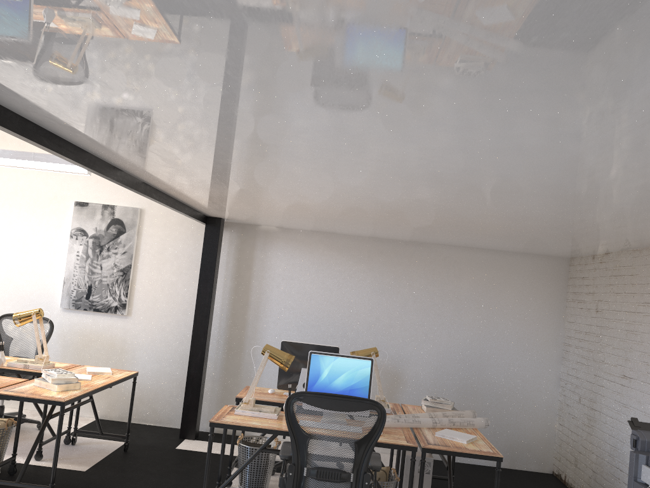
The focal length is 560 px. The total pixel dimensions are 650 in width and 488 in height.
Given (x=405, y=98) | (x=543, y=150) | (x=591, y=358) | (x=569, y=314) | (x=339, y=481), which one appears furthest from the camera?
(x=569, y=314)

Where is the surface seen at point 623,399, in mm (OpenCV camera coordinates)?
(2458, 1214, 4642)

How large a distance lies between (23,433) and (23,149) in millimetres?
3089

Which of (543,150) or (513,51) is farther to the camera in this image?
(543,150)

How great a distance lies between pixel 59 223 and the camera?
247 inches

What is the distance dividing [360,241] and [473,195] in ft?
9.97

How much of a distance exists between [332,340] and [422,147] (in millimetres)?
4067

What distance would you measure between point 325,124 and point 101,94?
0.82 meters

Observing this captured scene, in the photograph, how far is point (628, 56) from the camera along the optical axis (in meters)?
1.29

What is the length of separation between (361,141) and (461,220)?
2100 mm

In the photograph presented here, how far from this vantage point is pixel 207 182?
3.69 meters

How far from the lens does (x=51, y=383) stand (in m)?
4.07

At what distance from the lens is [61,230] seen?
627 cm

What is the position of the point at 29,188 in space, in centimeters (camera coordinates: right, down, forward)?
(-331, -72, 631)

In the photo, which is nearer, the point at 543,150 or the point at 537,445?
the point at 543,150

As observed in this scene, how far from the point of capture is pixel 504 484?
538 centimetres

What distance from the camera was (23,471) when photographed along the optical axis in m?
3.86

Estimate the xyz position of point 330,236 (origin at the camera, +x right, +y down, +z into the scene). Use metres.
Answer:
(0.06, -0.18, 6.16)

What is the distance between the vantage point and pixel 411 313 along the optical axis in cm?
608

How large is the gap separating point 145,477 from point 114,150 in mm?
2830

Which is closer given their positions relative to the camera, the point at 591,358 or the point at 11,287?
the point at 591,358

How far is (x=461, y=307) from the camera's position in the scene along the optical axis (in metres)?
6.06

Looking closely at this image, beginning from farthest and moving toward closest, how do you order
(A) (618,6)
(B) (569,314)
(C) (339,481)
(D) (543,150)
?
(B) (569,314) > (C) (339,481) > (D) (543,150) > (A) (618,6)
